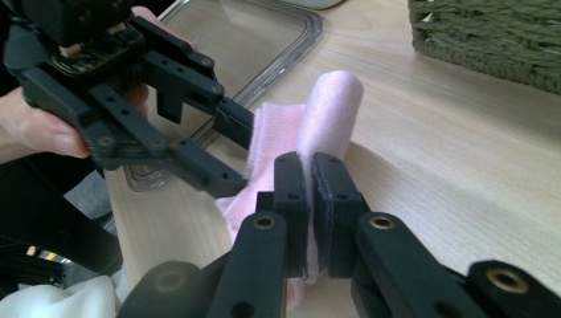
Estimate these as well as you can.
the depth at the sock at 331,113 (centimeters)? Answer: approximately 9.6 centimeters
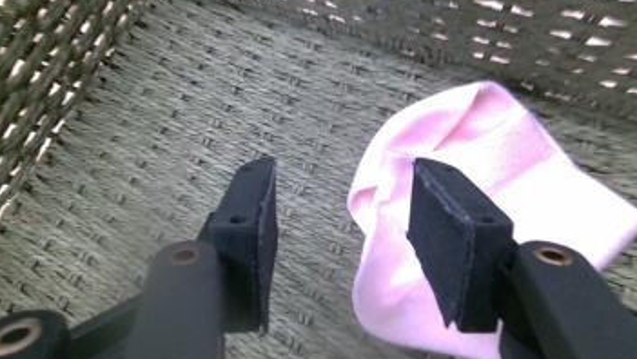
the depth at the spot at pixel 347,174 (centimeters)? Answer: approximately 17.3 centimeters
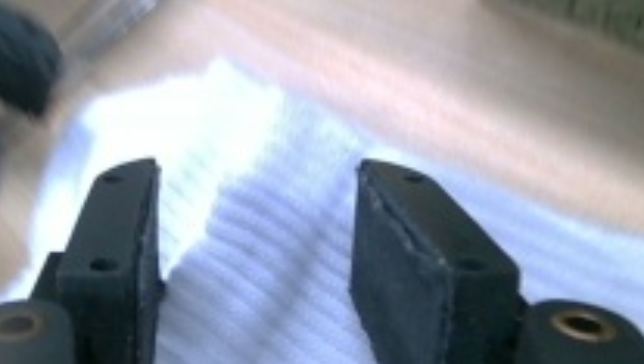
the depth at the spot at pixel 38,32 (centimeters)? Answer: approximately 13.7 centimeters
